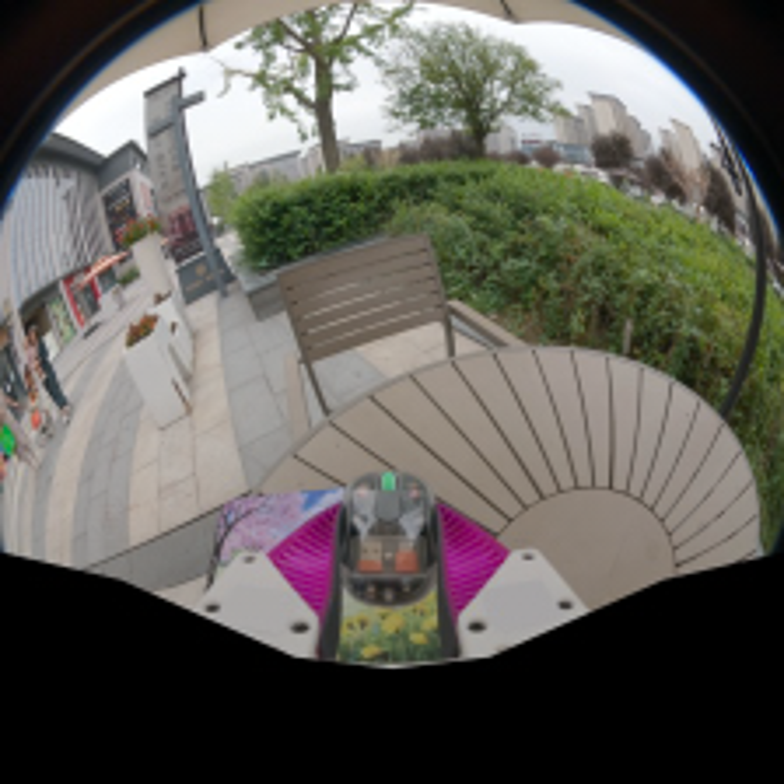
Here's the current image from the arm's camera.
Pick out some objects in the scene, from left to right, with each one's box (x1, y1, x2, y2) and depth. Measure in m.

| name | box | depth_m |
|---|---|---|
| white planter | [122, 318, 189, 427] | 1.582 |
| white planter | [133, 234, 172, 294] | 3.222 |
| white planter | [150, 298, 192, 378] | 2.249 |
| green tree | [206, 164, 238, 224] | 3.560 |
| brown slatted chair | [276, 234, 522, 438] | 0.911 |
| green tree | [532, 144, 564, 168] | 3.847 |

